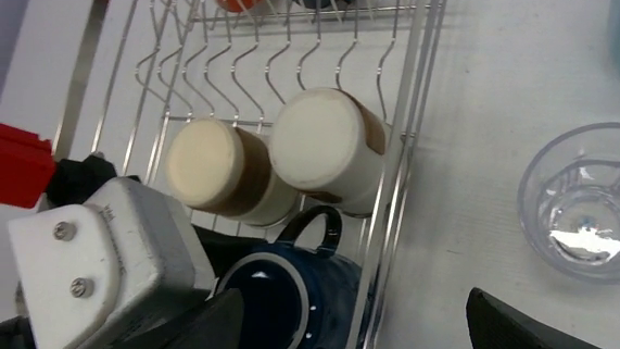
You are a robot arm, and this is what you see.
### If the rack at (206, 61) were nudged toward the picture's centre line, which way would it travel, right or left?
right

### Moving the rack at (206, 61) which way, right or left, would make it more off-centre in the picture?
left

